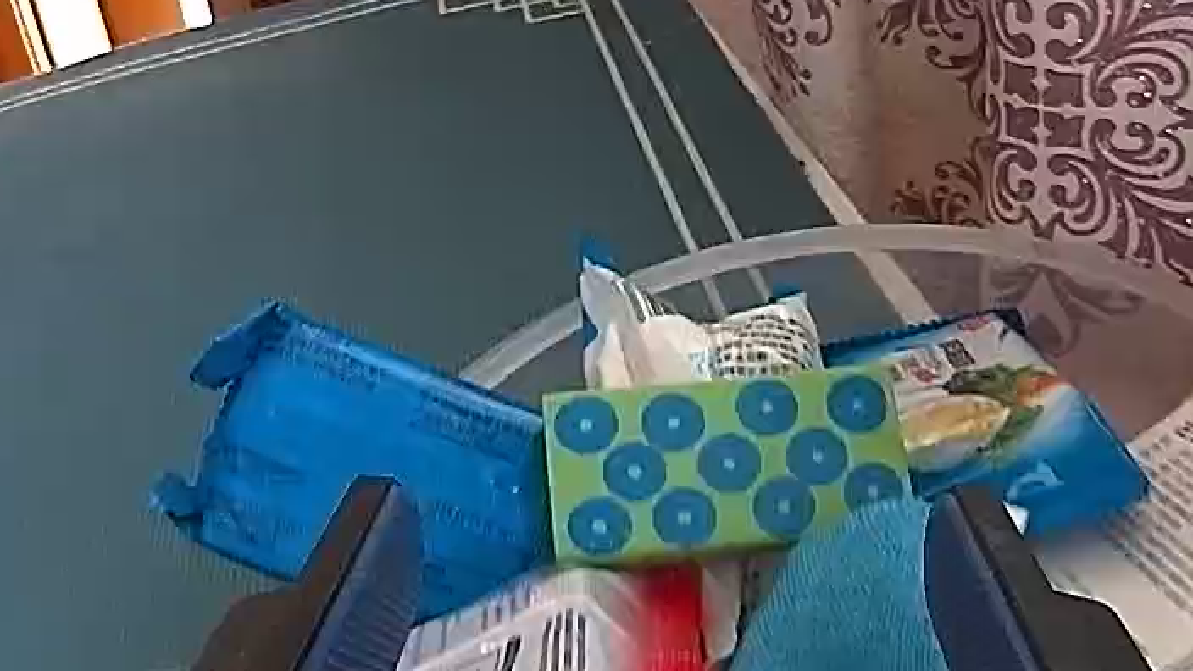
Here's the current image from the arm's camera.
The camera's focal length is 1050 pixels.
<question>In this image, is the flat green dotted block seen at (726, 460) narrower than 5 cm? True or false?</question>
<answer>True.</answer>
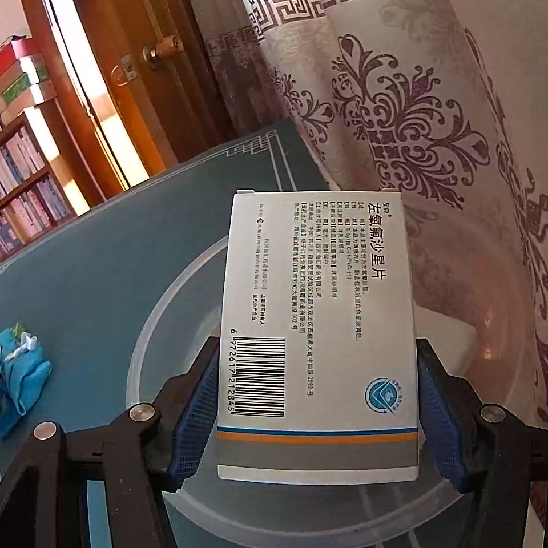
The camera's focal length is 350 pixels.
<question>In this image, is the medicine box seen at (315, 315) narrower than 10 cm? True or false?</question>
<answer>True.</answer>
